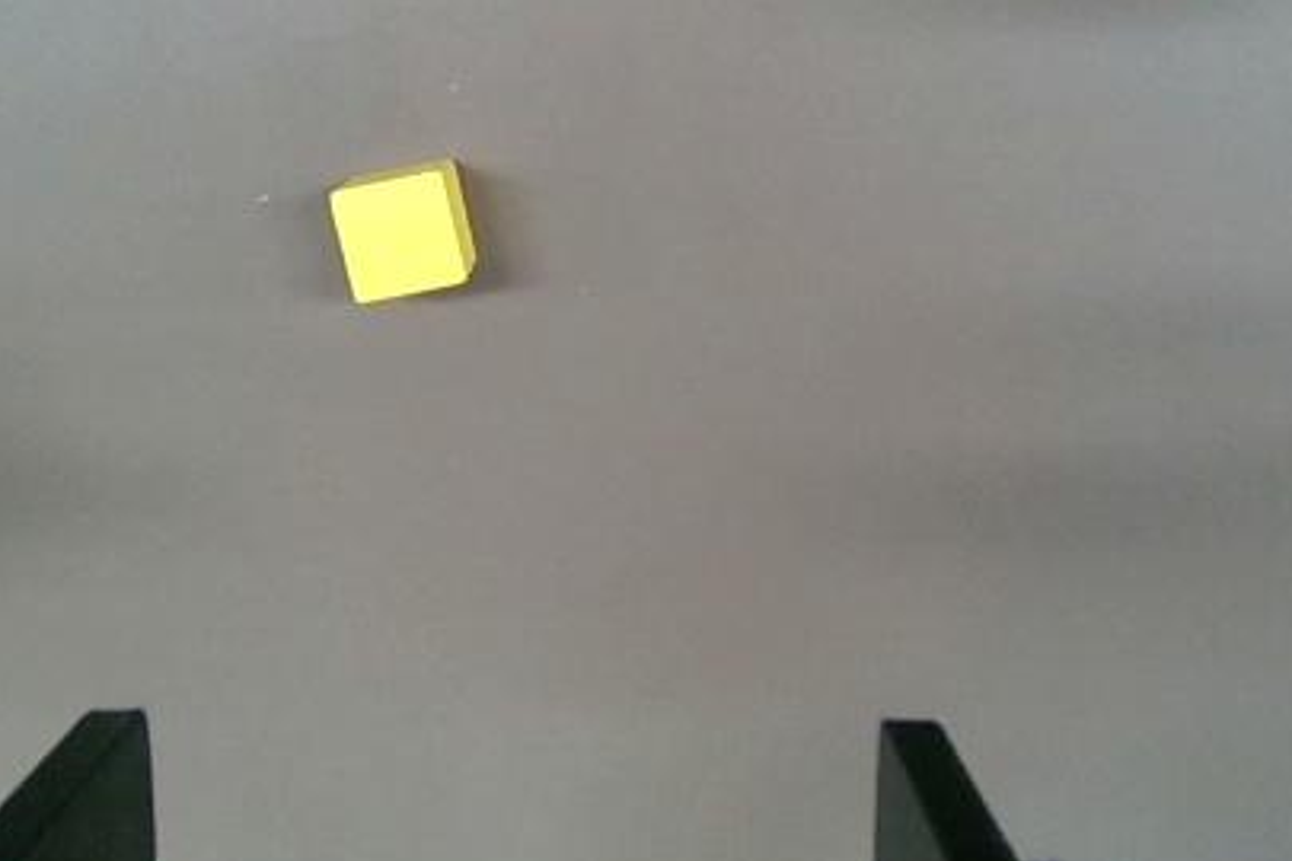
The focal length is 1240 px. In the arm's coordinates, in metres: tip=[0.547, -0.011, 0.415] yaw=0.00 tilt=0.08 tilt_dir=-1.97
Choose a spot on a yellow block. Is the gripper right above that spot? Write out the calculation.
Yellow block: at (403, 231)
Spot straight below the gripper: (603, 257)
Offset right in the image ~ -0.084 m
Offset up in the image ~ 0.019 m
Image right, in the arm's axes = (cos(yaw), sin(yaw)) = (cos(0.00), sin(0.00)) = (1.000, 0.000)
Image up, in the arm's axes = (-sin(yaw), cos(yaw)) = (0.000, 1.000)
Move = offset right * image right + offset up * image up = -0.084 * (1.000, 0.000) + 0.019 * (0.000, 1.000) = (-0.084, 0.019) m
Goal = tip + move = (0.547, -0.011) + (-0.084, 0.019) = (0.463, 0.008) m
Length of the move = sqrt((-0.084)**2 + 0.019**2) = 0.086 m
Lined up (within 0.02 m)? 0.086 >= 0.02, so no
